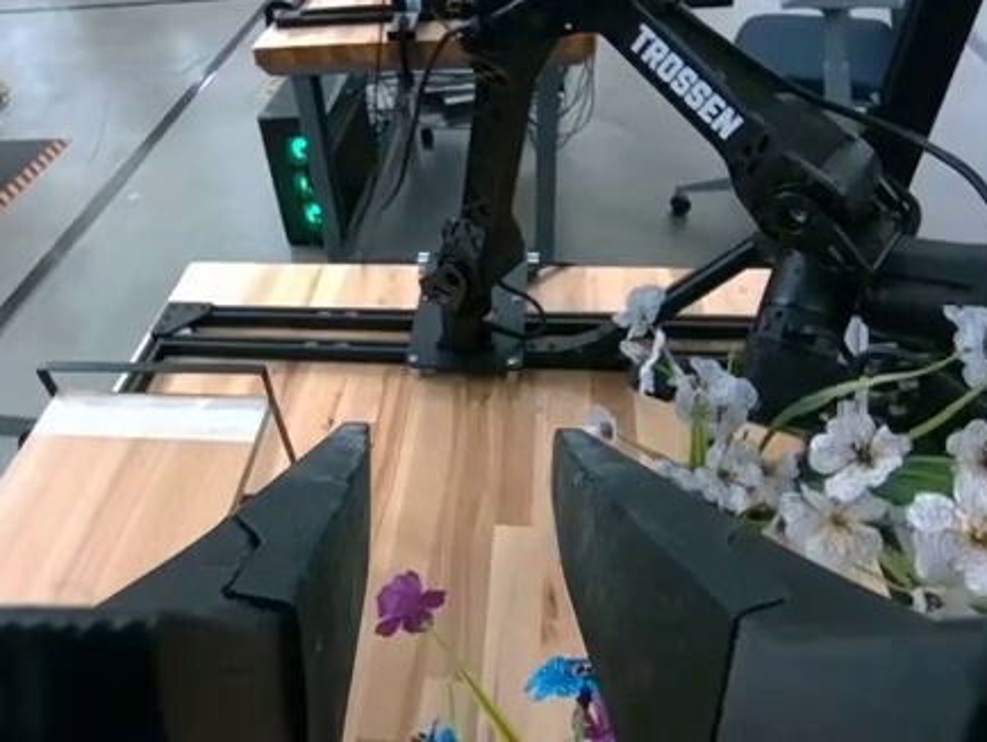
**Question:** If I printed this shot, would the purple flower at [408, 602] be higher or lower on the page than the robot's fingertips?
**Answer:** In the shot, the purple flower at [408, 602] appears lower than the robot's fingertips.

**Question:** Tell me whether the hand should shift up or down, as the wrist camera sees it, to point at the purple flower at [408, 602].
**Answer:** It's down.

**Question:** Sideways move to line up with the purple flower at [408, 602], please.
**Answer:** That's 0.9 centimetres left.

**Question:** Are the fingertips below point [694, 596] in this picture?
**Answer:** No.

